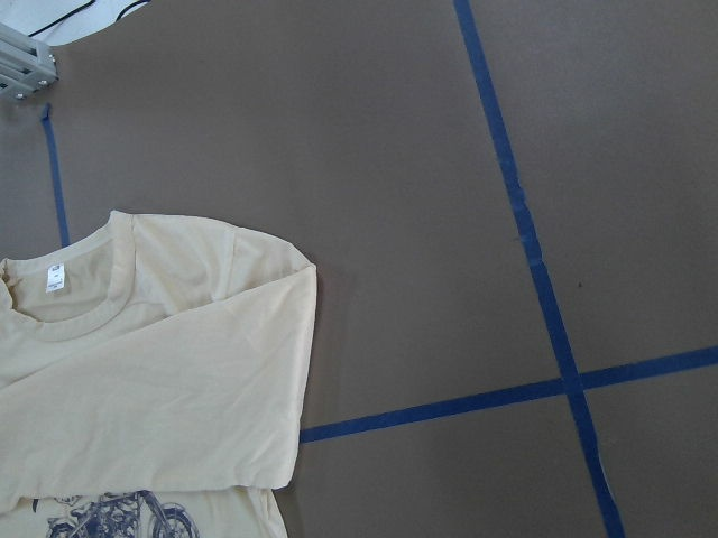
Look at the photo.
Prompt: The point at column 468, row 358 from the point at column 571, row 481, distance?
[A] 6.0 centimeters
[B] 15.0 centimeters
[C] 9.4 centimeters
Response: C

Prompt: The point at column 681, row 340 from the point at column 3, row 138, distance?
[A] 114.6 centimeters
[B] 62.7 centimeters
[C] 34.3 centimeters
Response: B

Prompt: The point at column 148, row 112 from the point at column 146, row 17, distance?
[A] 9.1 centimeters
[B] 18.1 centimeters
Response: A

